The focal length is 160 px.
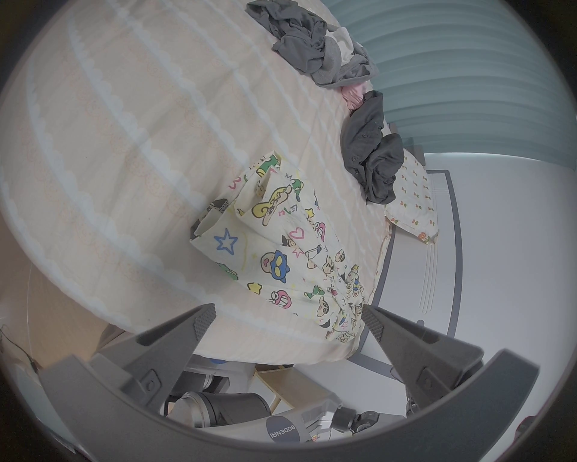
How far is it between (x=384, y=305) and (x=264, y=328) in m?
0.780

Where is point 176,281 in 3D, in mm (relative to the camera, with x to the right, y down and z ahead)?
(-117, 53, 139)

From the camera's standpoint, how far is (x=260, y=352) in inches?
8.91

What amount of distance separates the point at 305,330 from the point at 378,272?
1.917ft

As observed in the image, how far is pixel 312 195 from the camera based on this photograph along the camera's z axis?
250mm

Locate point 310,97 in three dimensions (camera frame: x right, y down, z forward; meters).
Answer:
(0.048, -0.285, 0.268)

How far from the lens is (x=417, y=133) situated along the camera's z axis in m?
1.052

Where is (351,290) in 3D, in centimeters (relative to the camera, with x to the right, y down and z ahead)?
(17.7, 16.5, 40.1)

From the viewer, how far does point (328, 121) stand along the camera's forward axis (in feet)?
1.048

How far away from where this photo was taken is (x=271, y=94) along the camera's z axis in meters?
0.200

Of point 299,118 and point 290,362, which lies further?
point 290,362

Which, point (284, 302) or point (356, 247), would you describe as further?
point (356, 247)

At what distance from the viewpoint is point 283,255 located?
0.223m

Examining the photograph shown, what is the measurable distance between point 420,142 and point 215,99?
5.952 ft

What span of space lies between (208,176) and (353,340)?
0.761m

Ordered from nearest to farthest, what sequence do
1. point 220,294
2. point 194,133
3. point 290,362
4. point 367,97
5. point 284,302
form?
point 194,133, point 220,294, point 284,302, point 290,362, point 367,97

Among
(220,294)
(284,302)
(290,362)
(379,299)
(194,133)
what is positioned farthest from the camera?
(379,299)

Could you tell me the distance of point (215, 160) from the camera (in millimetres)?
157

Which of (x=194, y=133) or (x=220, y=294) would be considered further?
(x=220, y=294)

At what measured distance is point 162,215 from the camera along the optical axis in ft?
0.411

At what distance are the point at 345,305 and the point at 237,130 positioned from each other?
421 millimetres

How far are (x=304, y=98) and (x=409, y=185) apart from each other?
879 mm

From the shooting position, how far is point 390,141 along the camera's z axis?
1.247 feet
